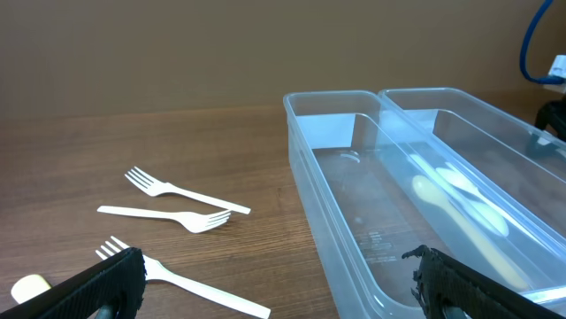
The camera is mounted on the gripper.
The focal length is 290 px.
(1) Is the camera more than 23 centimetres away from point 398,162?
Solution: yes
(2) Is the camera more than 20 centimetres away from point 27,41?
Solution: yes
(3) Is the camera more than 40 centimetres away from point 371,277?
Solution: no
